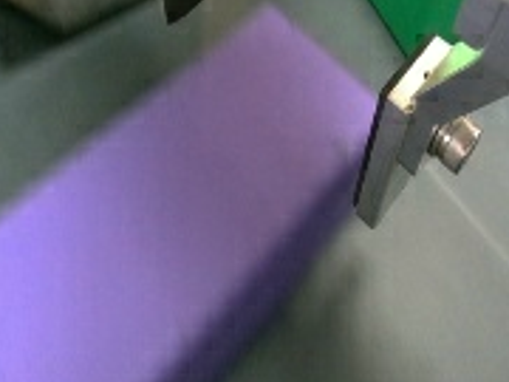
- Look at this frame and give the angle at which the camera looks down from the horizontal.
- 55 degrees
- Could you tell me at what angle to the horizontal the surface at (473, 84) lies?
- 89 degrees
